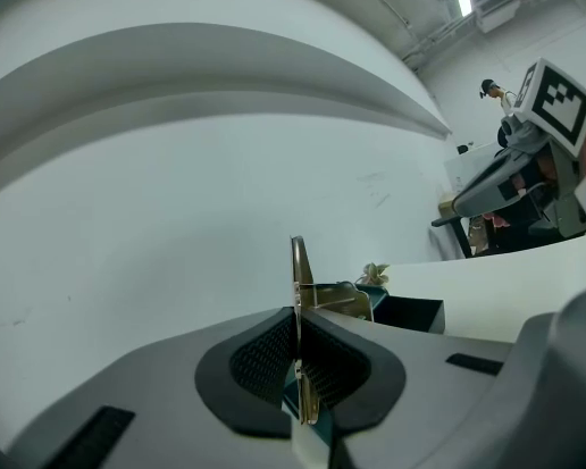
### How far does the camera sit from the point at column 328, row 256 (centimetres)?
42.6cm.

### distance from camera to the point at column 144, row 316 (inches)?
8.8in.

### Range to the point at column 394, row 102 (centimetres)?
81.8cm.

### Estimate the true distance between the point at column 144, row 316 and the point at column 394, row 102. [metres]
1.459m.

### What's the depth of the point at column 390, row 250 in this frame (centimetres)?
56.9cm.

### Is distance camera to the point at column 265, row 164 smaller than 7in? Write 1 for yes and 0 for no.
0

